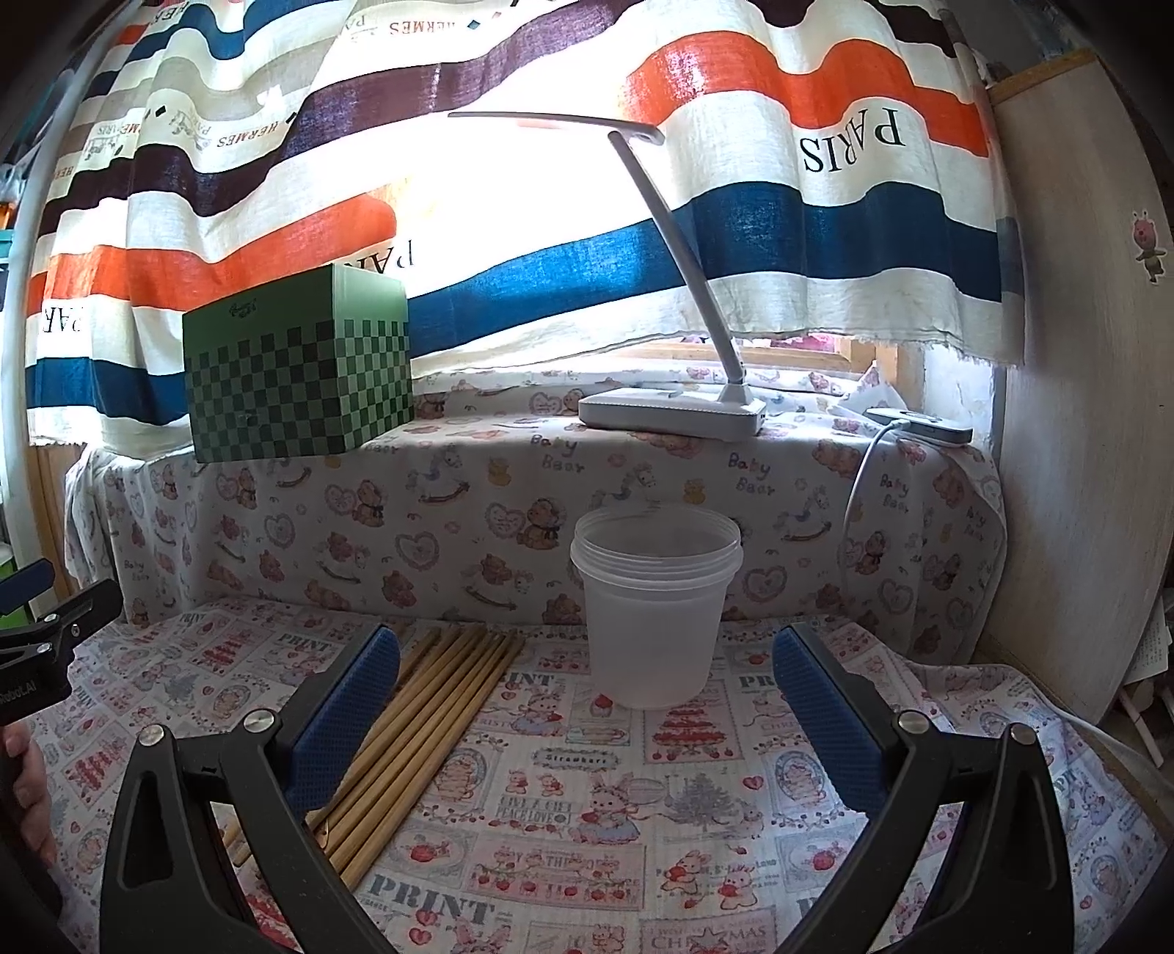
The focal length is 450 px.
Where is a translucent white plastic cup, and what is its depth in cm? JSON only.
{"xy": [658, 568], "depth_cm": 21.4}
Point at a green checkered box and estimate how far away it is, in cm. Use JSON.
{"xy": [295, 365], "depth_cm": 25.7}
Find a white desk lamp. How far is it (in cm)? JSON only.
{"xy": [731, 415], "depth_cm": 27.3}
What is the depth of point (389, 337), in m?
0.336
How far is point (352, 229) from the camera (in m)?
0.346
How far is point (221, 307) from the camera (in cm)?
23.9
